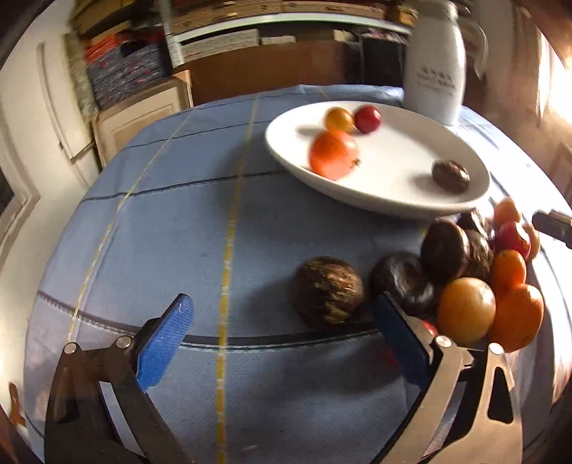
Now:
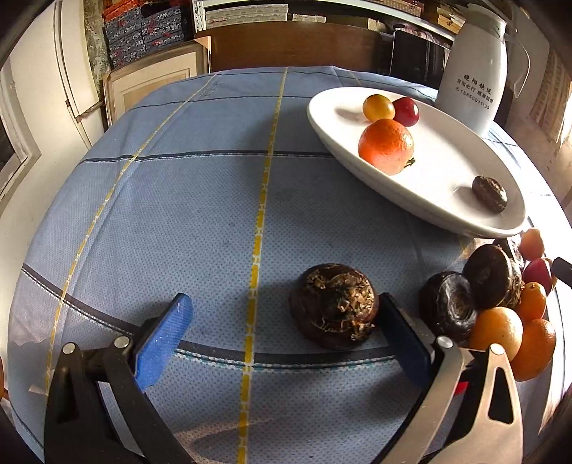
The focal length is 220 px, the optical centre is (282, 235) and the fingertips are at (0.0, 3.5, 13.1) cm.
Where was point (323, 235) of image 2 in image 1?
[281, 237]
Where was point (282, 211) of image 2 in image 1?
[250, 223]
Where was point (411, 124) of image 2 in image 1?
[374, 128]
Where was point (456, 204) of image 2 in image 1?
[412, 192]
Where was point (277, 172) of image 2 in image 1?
[248, 192]
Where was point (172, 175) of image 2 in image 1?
[160, 205]
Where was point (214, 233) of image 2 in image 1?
[195, 248]
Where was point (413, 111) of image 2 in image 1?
[374, 116]
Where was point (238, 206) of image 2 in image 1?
[214, 224]
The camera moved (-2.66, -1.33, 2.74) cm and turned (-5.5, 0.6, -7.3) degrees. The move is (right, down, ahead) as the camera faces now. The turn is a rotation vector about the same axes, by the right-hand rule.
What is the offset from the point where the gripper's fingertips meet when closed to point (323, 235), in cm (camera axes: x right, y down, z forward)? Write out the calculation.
Match in image 1: (281, 237)
Lens distortion: small
With the camera's turn undone = (281, 237) rotated by (5.5, -0.6, 7.3) degrees = (280, 216)
Shift in x = 280 - 323 = -43 px
Pixels from centre = 280 - 282 = -2 px
Depth = (focal length · move right - pixels from centre · move ahead) / shift = (220 · (-2.66) - (-2) · 2.74) / (-43) = (-585.2 - (-5.48)) / (-43) = -579.72 / (-43) = 13.5 cm
Right of the camera = (x - centre x) · depth / focal length = (323 - 282) · 13.5 / 220 = 2.5 cm
Down from the camera = (y - centre y) · depth / focal length = (235 - 235) · 13.5 / 220 = 0.0 cm
From the fingertips = (right, down, depth) - fingertips = (2.5, 0.0, 13.5) - (0.0, 3.5, 13.1) = (2.5, -3.5, 0.4) cm
Between the fingers? no
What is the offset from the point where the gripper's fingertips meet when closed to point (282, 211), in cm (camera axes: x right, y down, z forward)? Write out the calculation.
Match in image 1: (250, 223)
Lens distortion: small
With the camera's turn undone = (250, 223) rotated by (5.5, -0.6, 7.3) degrees = (250, 197)
Shift in x = 250 - 282 = -32 px
Pixels from centre = 250 - 282 = -32 px
Depth = (focal length · move right - pixels from centre · move ahead) / shift = (220 · (-2.66) - (-32) · 2.74) / (-32) = (-585.2 - (-87.68)) / (-32) = -497.52 / (-32) = 15.5 cm
Right of the camera = (x - centre x) · depth / focal length = (282 - 282) · 15.5 / 220 = 0.0 cm
Down from the camera = (y - centre y) · depth / focal length = (211 - 235) · 15.5 / 220 = -1.7 cm
From the fingertips = (right, down, depth) - fingertips = (0.0, -1.7, 15.5) - (0.0, 3.5, 13.1) = (0.0, -5.2, 2.4) cm
Between the fingers? no
